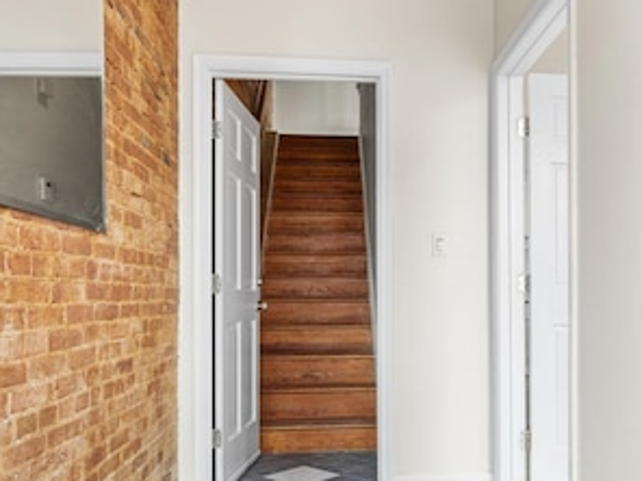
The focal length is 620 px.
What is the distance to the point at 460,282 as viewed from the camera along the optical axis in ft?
9.42

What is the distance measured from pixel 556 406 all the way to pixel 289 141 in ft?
14.3

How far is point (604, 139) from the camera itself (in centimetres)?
173

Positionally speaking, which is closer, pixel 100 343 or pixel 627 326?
pixel 627 326

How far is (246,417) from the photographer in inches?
130

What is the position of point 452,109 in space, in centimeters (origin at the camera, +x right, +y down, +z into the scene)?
(64, -61, 297)

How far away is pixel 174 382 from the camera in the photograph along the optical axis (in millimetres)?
2779

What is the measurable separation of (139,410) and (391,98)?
1748 mm

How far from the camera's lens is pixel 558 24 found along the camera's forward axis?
235 cm

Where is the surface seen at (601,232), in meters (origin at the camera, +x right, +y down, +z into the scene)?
(0.82, -0.02, 1.72)

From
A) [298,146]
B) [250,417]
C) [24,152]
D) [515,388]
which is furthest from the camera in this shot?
[298,146]

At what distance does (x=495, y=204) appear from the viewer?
2.81 m

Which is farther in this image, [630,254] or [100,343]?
[100,343]

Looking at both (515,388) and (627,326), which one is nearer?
(627,326)

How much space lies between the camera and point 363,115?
5613 mm

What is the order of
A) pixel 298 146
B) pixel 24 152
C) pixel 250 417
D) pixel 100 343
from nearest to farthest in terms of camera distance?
pixel 24 152, pixel 100 343, pixel 250 417, pixel 298 146

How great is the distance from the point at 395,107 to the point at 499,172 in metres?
0.57

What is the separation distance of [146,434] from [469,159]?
1.85 metres

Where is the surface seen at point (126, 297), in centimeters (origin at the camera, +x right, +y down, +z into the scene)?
(-64, 20, 217)

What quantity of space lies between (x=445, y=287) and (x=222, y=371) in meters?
1.13

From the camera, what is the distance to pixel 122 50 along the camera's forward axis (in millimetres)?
2228

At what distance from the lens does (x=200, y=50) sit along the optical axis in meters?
3.01

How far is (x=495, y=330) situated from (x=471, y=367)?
0.73ft
